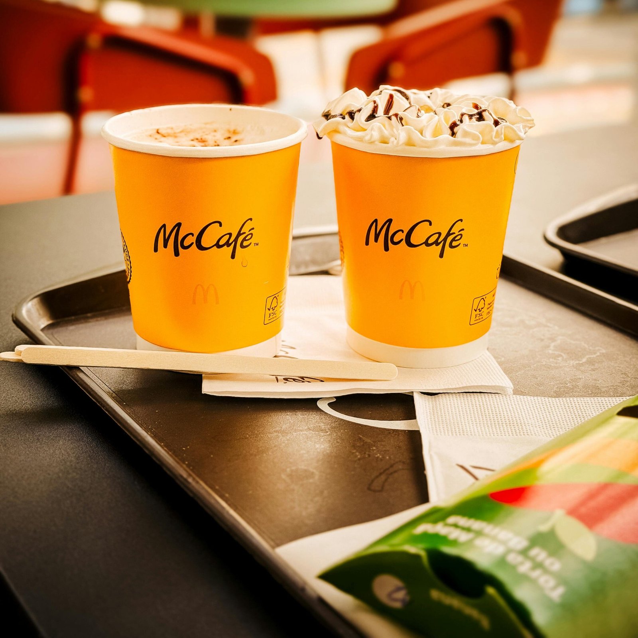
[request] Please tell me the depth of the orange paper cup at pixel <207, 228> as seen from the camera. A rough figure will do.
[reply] 412 mm
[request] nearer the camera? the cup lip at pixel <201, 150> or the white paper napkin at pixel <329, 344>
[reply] The cup lip
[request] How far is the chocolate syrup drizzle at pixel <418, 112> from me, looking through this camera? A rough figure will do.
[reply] 413 mm
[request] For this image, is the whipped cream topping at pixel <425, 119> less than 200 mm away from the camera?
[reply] No
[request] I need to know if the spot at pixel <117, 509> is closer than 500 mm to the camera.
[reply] Yes
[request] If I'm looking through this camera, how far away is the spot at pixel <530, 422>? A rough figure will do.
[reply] 405 mm
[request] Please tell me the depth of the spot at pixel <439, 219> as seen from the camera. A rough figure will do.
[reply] 416 mm
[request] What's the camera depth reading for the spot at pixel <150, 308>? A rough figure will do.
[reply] 435 mm
